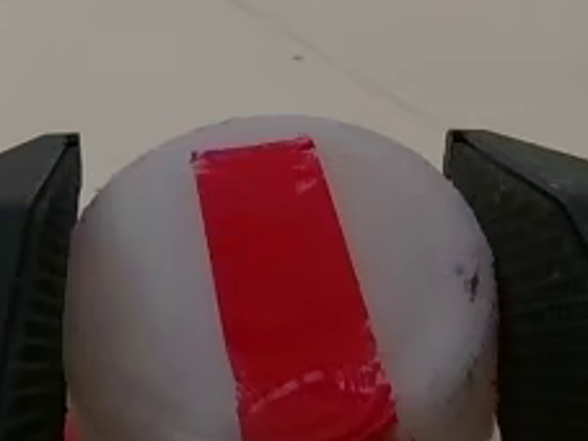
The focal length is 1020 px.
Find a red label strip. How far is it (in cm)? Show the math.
Position in the image: (314, 393)
Endpoints: (228, 357), (371, 332)
Apparent span = √((371 - 228)² + (357 - 332)²) = 145 px
Physical span ≈ 1.1 cm
Distance = focal length × physical span / apparent span = 1020 × 1.1 / 145 = 7.7 cm
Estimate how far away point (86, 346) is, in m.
0.083
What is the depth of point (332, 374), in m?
0.075
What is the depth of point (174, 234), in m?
0.086
